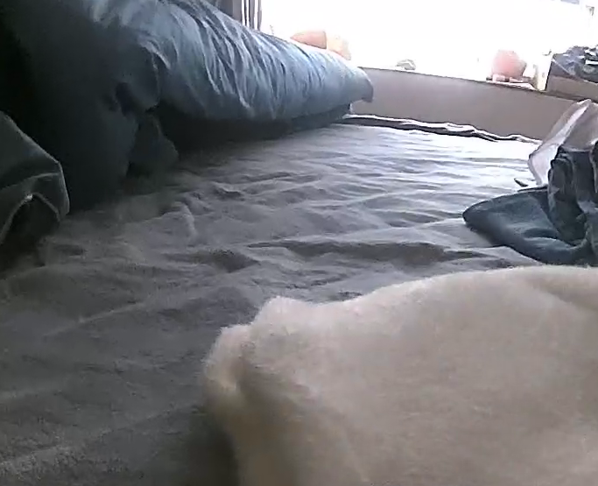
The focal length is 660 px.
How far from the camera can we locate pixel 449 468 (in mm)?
166

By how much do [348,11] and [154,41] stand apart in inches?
82.08

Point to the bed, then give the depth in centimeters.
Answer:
(8,371), 32.4 centimeters

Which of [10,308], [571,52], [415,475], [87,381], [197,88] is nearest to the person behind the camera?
[415,475]

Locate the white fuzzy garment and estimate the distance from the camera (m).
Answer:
(489,406), 0.189 m

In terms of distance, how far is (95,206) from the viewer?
0.677 m

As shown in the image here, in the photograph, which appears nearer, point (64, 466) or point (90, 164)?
point (64, 466)

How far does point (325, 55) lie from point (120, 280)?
1079 mm

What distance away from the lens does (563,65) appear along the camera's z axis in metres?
2.344

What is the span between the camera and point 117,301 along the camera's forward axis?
0.428 meters

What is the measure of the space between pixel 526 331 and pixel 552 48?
2.761 m

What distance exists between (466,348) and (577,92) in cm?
235.2

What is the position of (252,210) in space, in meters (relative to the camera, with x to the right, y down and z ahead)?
(-0.049, -0.035, 0.690)

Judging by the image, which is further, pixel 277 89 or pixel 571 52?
pixel 571 52

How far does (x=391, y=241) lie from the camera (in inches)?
24.62

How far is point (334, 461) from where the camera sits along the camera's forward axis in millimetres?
164

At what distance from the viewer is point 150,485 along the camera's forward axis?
0.241 m

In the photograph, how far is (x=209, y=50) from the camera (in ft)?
2.632

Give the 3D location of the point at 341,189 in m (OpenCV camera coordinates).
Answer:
(0.051, -0.067, 0.815)
